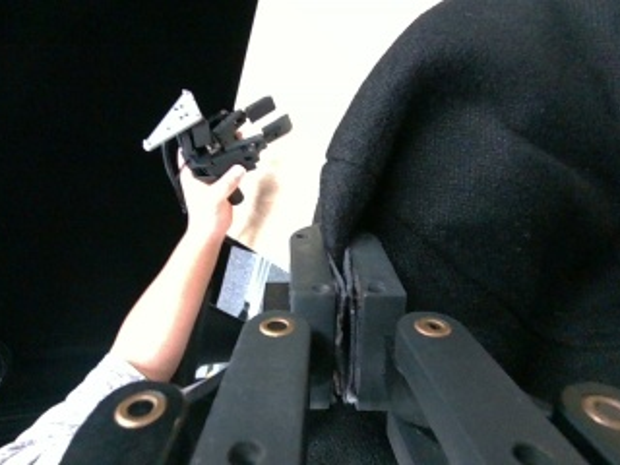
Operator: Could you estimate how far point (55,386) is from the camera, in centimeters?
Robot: Roughly 133.0 centimeters
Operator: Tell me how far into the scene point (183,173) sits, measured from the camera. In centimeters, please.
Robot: Roughly 52.4 centimeters
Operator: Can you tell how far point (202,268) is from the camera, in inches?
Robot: Roughly 22.2 inches
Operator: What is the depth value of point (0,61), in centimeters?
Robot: Roughly 100.4 centimeters
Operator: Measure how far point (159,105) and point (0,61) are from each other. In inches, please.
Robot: Roughly 15.7 inches
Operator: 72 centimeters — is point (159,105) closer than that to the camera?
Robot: No
